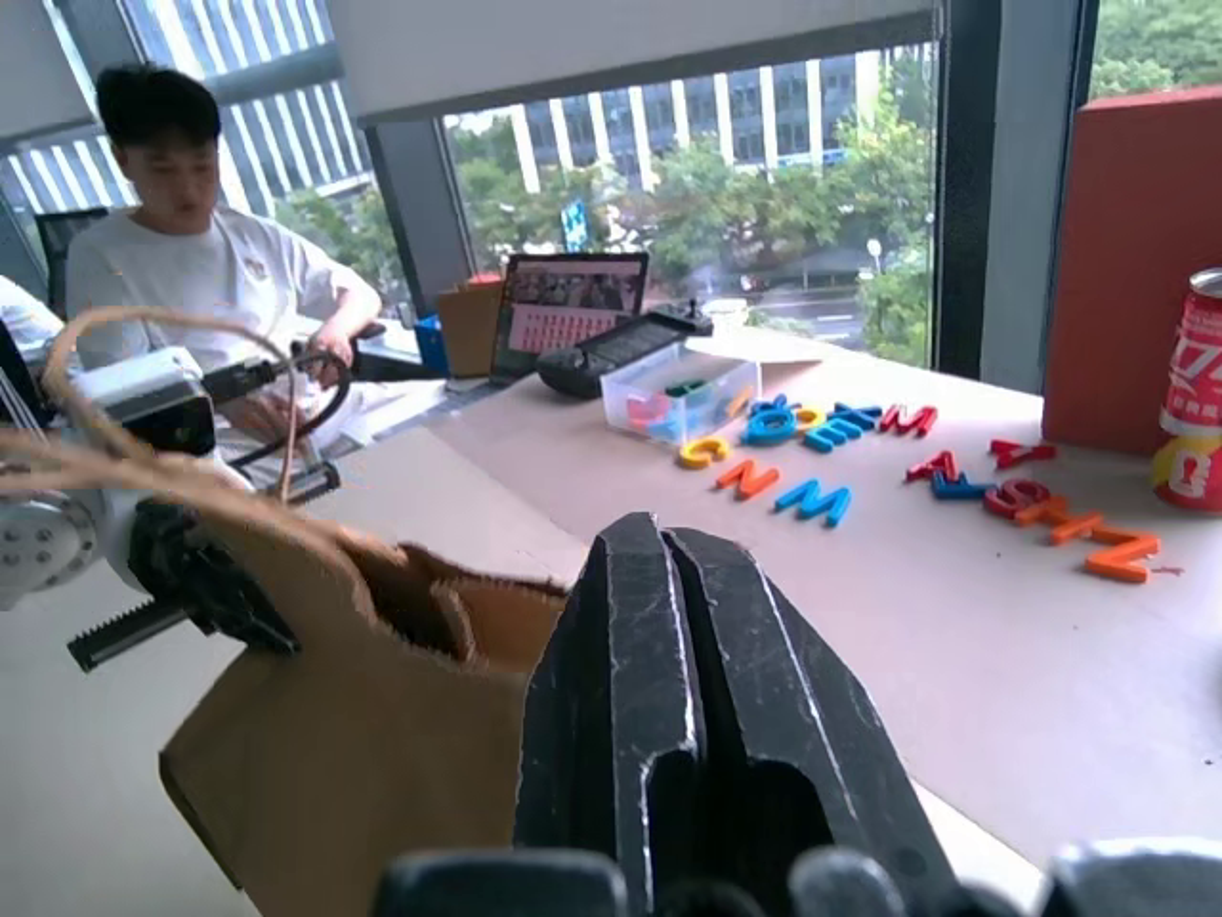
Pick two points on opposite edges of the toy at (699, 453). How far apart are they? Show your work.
Actual span ≈ 4.4 cm
Edge pixels: (678, 461), (725, 445)
Apparent span = √((725 - 678)² + (461 - 445)²) = 50 px
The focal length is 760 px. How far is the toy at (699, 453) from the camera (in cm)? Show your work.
Distance = focal length · actual span / apparent span = 760 · 4.4 / 50 = 66.9 cm
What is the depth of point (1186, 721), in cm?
33.6
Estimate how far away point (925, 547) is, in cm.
48.0
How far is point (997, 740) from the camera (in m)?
0.343
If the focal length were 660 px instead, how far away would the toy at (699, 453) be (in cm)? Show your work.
Distance = focal length · actual span / apparent span = 660 · 4.4 / 50 = 58.1 cm
